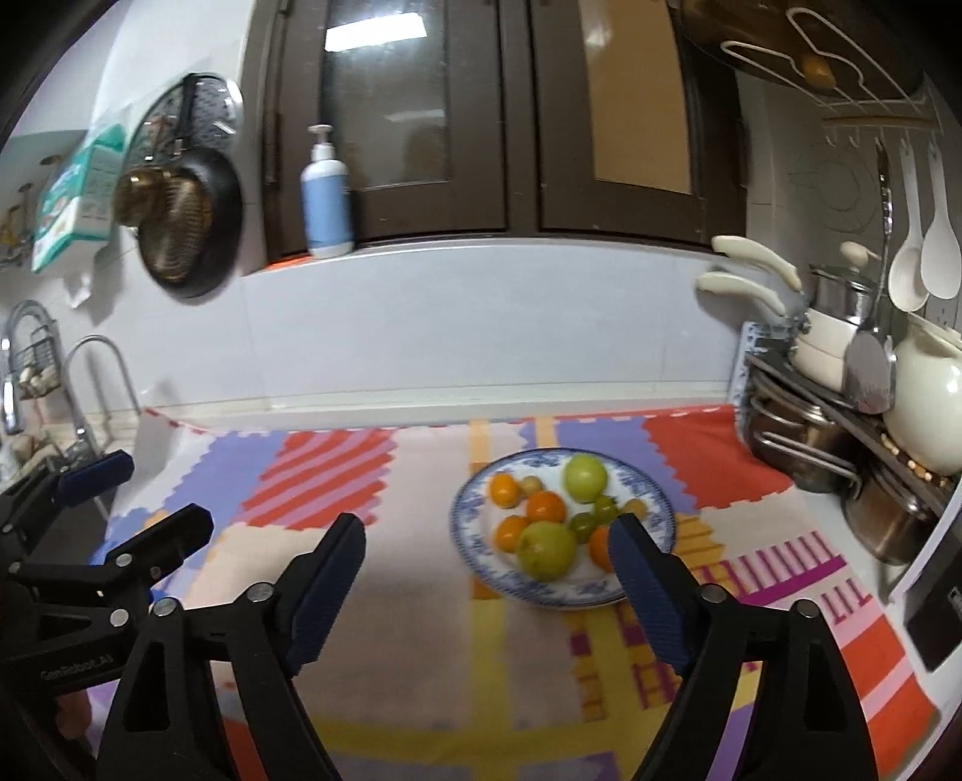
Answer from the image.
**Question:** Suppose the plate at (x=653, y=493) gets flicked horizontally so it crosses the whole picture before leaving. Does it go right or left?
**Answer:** left

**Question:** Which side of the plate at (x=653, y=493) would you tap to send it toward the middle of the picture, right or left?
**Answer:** right

